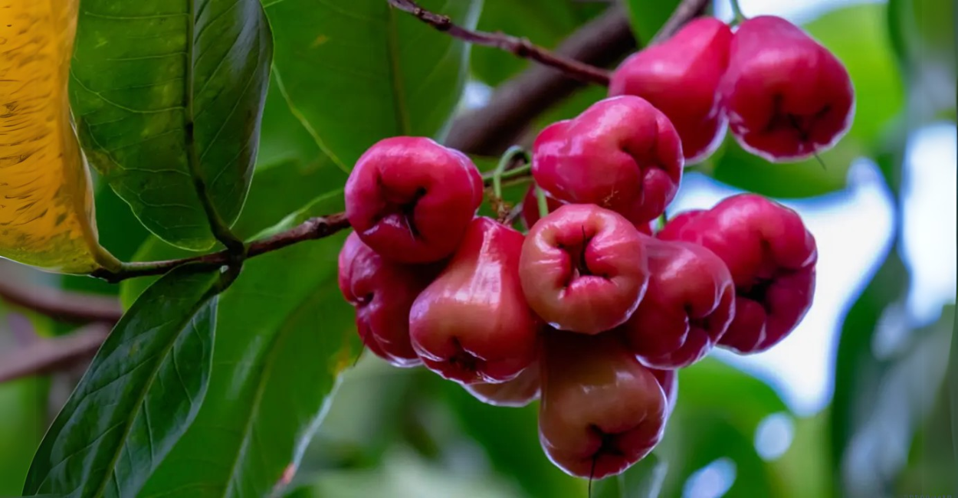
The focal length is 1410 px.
<question>How wide is the ripe red fruit at pixel (476, 311) from the gripper's point of view? Measure in millimeters.</question>
<answer>39</answer>
